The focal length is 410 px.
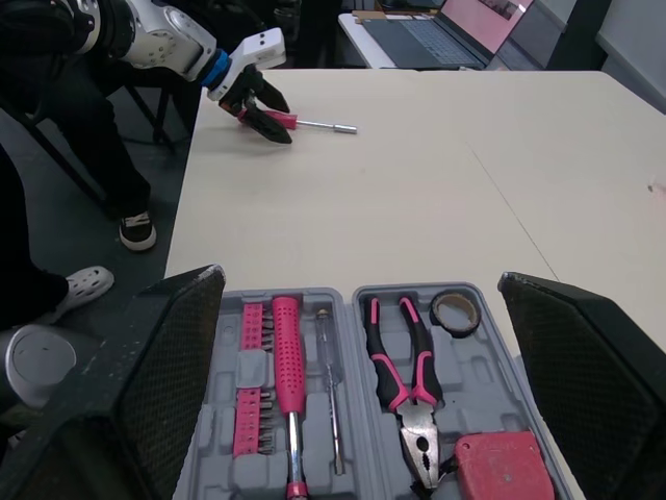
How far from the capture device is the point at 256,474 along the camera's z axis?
10.15 inches

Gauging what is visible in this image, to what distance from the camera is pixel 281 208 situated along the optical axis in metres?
0.47

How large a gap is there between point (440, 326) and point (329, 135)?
1.110 feet

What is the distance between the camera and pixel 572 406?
0.07 metres

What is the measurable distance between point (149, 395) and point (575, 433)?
73 mm

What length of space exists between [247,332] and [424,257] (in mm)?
195

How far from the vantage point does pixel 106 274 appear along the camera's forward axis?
1.21 meters

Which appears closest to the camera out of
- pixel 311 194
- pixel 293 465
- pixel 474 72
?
pixel 293 465

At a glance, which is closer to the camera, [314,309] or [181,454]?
[181,454]

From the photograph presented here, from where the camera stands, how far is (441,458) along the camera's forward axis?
27.5cm

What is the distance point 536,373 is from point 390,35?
1176 mm

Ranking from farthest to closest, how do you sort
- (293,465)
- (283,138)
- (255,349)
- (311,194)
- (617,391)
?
(283,138)
(311,194)
(255,349)
(293,465)
(617,391)

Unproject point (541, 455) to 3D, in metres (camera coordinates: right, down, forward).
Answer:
(0.141, 0.137, 0.275)

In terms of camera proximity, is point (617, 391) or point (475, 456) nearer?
point (617, 391)

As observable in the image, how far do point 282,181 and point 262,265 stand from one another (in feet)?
0.45

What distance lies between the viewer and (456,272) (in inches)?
16.11

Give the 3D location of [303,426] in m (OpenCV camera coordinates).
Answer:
(-0.022, 0.119, 0.281)

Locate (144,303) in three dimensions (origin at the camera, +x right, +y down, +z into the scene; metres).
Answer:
(-0.033, 0.009, 0.071)

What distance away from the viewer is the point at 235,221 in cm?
45.0

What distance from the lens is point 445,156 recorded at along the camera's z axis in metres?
0.56

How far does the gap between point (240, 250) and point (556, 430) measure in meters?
0.37

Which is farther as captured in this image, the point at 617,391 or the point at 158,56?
the point at 158,56

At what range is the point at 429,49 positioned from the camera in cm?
102.9
